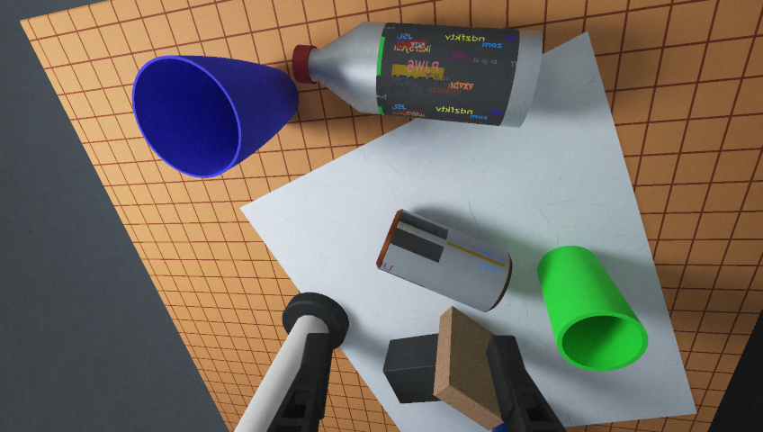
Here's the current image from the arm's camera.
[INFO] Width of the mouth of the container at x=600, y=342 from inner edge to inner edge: 2 inches
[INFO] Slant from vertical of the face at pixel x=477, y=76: 84°
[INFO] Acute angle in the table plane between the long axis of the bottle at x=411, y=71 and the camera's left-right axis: 3°
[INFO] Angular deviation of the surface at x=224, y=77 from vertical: 2°
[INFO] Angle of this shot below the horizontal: 60°
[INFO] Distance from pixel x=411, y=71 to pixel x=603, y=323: 11 inches
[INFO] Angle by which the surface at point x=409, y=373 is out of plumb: 90°
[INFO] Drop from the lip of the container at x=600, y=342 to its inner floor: 4 inches
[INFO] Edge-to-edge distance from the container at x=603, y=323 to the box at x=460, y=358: 3 inches
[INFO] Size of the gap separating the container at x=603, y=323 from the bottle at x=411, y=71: 6 inches
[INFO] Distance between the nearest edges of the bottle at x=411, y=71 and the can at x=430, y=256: 4 inches
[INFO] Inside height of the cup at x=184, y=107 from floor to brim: 5 inches
